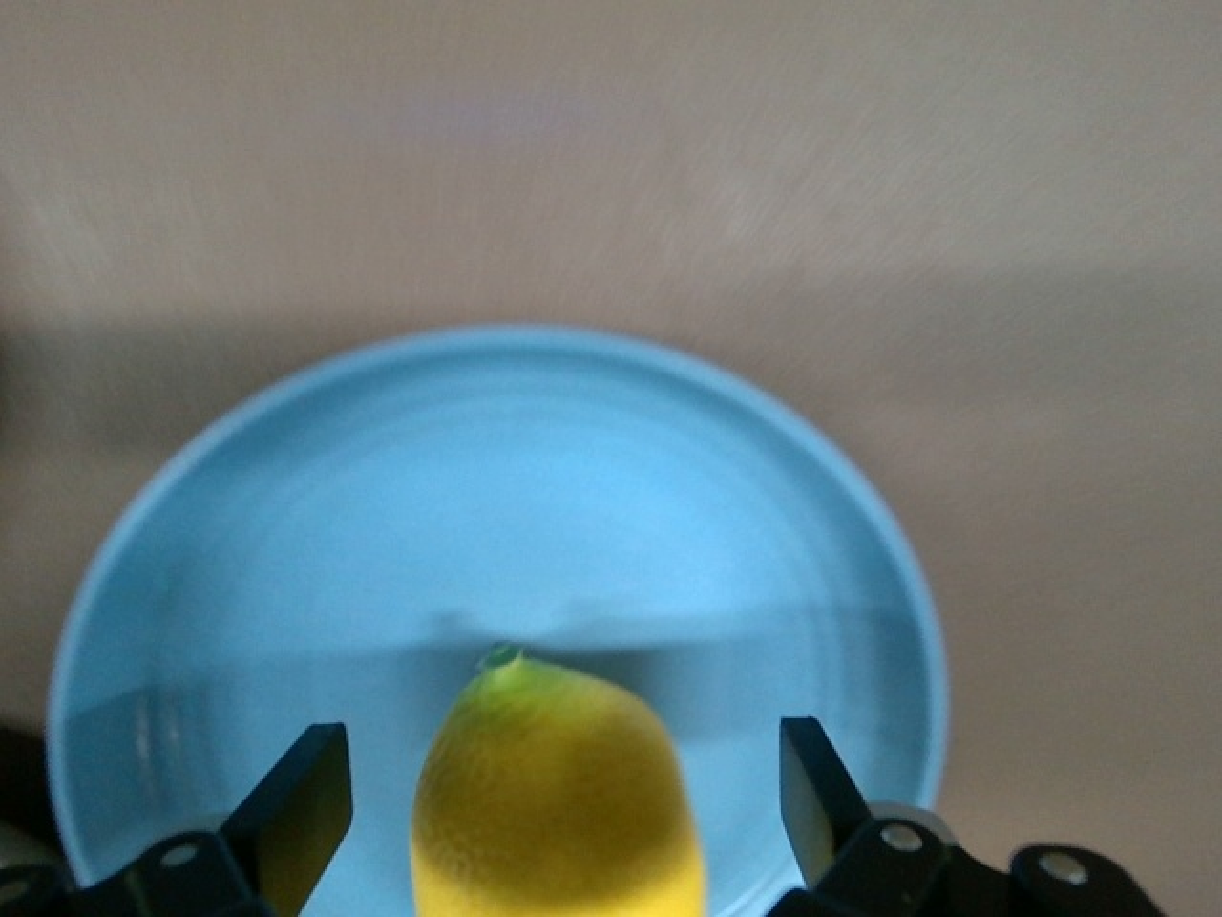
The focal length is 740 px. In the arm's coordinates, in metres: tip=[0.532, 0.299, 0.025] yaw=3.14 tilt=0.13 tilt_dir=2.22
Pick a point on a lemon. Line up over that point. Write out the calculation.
Lemon: at (548, 795)
Going straight down, the gripper lands at: (567, 730)
Offset right in the image ≈ -0.004 m
Offset up in the image ≈ 0.003 m
Image right, in the arm's axes = (cos(yaw), sin(yaw)) = (cos(3.14), sin(3.14)) = (-1.000, 0.002)
Image up, in the arm's axes = (-sin(yaw), cos(yaw)) = (-0.002, -1.000)
Move = offset right * image right + offset up * image up = -0.004 * (-1.000, 0.002) + 0.003 * (-0.002, -1.000) = (0.004, -0.003) m
New position = tip + move = (0.532, 0.299) + (0.004, -0.003) = (0.536, 0.296) m
Distance to move = sqrt(0.004^2 + (-0.003)^2) = 0.005 m
Lined up before moving (within 0.02 m)? 0.005 < 0.02, so yes
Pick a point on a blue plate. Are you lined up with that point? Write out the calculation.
Blue plate: at (573, 497)
Going straight down, the gripper lands at: (567, 730)
Offset right in the image ≈ 0.003 m
Offset up in the image ≈ 0.047 m
Image right, in the arm's axes = (cos(yaw), sin(yaw)) = (cos(3.14), sin(3.14)) = (-1.000, 0.002)
Image up, in the arm's axes = (-sin(yaw), cos(yaw)) = (-0.002, -1.000)
Move = offset right * image right + offset up * image up = 0.003 * (-1.000, 0.002) + 0.047 * (-0.002, -1.000) = (-0.003, -0.047) m
New position = tip + move = (0.532, 0.299) + (-0.003, -0.047) = (0.529, 0.252) m
Distance to move = sqrt((-0.003)^2 + (-0.047)^2) = 0.047 m
Lined up (within 0.02 m)? 0.047 >= 0.02, so no
